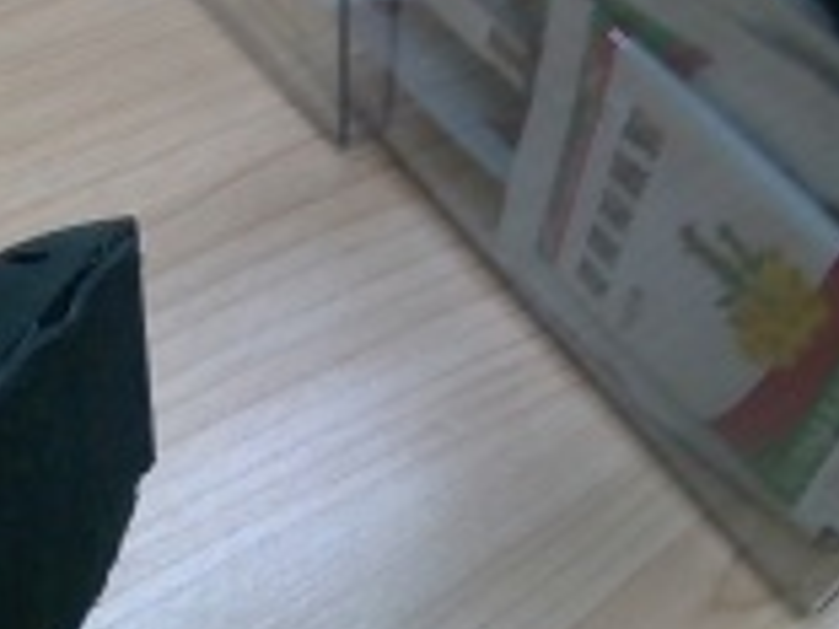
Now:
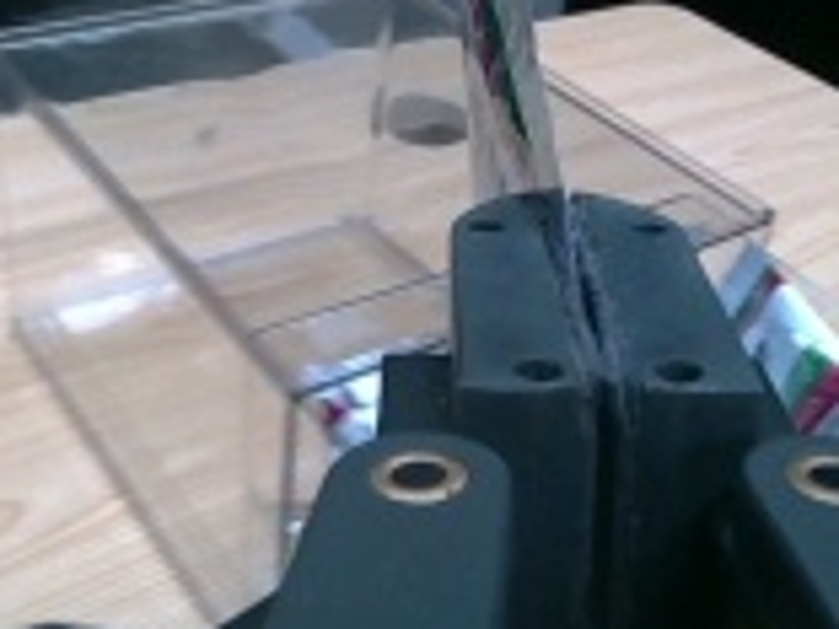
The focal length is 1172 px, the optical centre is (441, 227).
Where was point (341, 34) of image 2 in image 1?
out of view
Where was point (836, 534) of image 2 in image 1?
on the gripper
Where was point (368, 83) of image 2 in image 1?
out of view
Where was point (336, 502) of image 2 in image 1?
on the gripper
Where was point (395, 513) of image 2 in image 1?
on the gripper
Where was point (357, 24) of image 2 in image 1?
out of view
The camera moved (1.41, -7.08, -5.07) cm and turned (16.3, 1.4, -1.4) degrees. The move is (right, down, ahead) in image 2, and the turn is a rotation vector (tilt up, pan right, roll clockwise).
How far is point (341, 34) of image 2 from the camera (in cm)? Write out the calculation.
Same point in image 1: out of view, so can't triangulate
Depth by eye ≈ 42.9 cm
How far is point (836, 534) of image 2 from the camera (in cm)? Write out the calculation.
Same point in image 1: it moves with the camera, so can't triangulate
Depth by eye ≈ 6.7 cm
